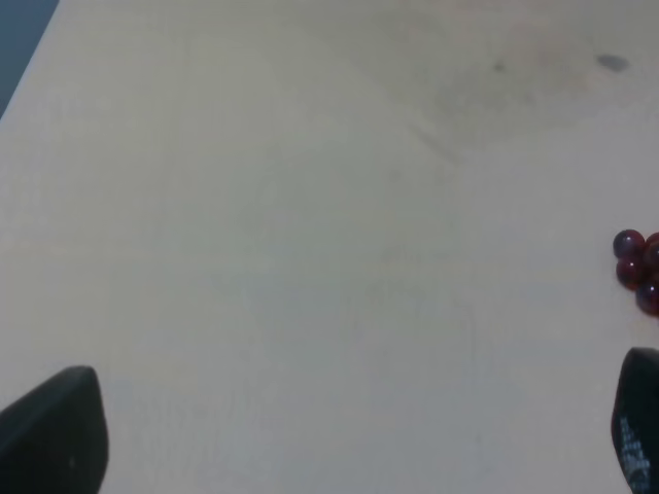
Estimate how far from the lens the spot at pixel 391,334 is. 0.37 m.
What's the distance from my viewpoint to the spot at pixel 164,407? Roughly 0.33 m.
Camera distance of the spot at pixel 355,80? 0.48 m.
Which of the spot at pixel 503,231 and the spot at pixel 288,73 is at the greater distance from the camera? Looks like the spot at pixel 288,73.
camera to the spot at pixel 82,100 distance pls Roughly 0.45 m from the viewpoint.
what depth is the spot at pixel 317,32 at Maybe 0.51 m.
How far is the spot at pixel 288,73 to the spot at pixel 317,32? It's about 0.05 m.
